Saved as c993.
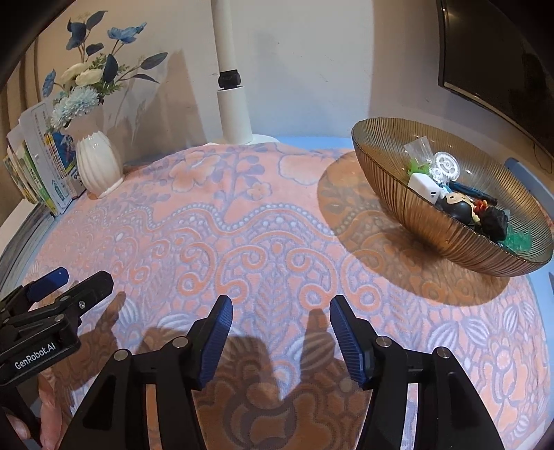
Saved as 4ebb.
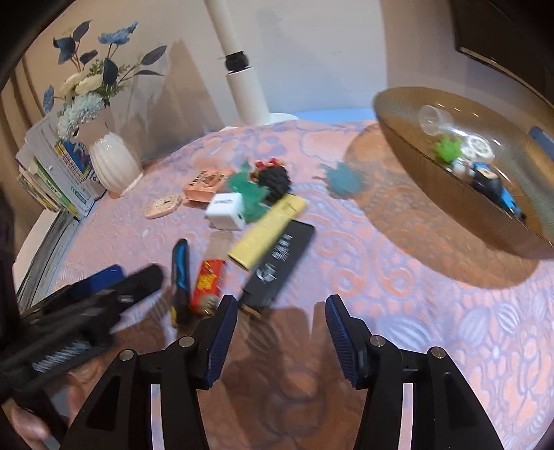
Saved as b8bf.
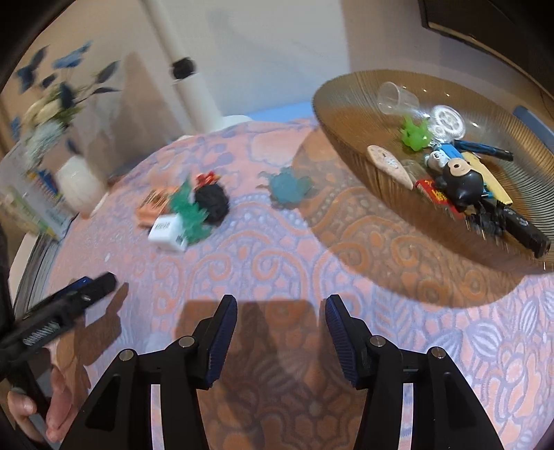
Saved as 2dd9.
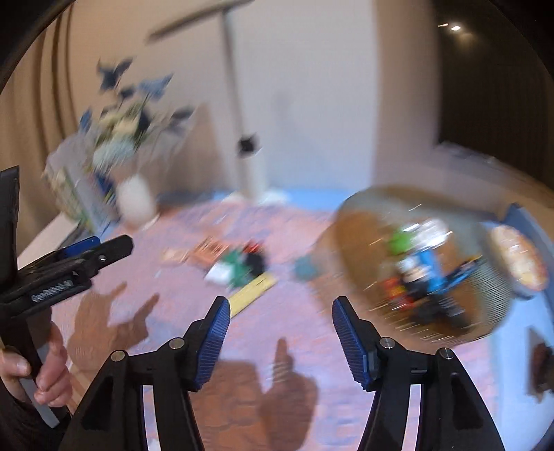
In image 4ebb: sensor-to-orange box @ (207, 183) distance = 0.217 metres
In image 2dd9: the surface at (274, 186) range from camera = 0.489 metres
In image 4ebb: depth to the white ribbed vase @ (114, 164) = 0.268 metres
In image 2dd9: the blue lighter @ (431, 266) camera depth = 0.246 metres
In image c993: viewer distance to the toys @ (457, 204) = 0.156 metres
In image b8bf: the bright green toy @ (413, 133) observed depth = 0.171 metres
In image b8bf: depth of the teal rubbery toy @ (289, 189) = 0.165 metres
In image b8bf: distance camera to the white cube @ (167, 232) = 0.158 metres
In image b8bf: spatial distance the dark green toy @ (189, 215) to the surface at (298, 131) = 0.163 metres
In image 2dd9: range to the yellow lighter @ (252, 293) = 0.257 metres
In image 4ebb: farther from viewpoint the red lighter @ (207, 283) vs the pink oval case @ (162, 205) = the pink oval case
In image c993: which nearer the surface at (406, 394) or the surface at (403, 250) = the surface at (406, 394)
